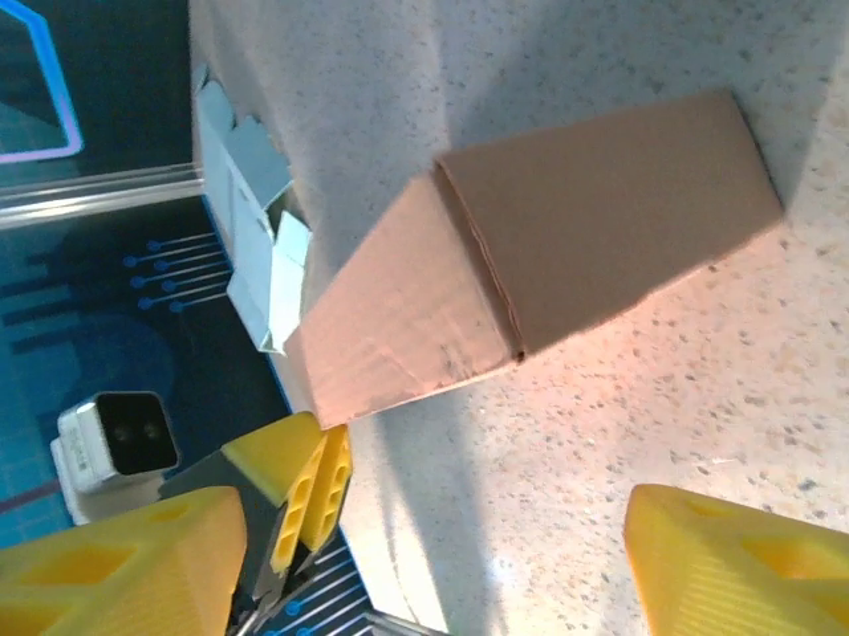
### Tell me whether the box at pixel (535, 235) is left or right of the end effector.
Right

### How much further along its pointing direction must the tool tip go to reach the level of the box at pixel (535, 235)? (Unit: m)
Around 0.027 metres

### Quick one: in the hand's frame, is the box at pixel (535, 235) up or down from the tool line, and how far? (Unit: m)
0.044 metres up

